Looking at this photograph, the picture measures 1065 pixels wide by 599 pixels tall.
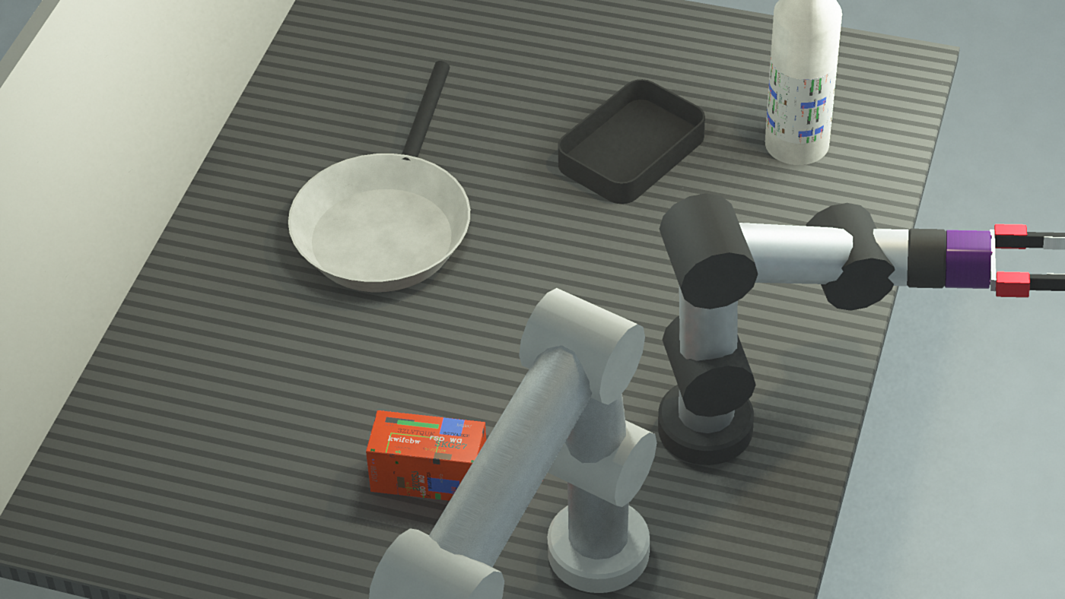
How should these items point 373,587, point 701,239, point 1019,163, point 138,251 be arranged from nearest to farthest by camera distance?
point 373,587 < point 701,239 < point 138,251 < point 1019,163

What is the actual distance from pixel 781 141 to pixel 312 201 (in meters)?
0.639

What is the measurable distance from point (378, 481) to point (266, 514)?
0.456 feet

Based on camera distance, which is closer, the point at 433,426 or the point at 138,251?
the point at 433,426

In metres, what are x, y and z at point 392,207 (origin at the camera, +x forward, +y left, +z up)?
(3.095, 0.188, 0.123)

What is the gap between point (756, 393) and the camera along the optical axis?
9.382 feet

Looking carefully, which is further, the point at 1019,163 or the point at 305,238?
the point at 1019,163

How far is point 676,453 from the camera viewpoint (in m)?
2.784

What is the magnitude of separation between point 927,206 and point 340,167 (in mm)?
1394

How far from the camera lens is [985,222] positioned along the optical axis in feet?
13.366

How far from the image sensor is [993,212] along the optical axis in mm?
4090

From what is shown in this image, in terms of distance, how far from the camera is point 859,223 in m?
2.763

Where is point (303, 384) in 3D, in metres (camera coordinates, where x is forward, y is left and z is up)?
(2.888, 0.287, -0.107)

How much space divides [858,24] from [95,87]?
2.052m

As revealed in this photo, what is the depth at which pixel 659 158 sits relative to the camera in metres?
3.098

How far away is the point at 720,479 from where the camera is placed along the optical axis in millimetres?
2768

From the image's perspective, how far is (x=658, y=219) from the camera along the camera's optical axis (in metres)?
3.074
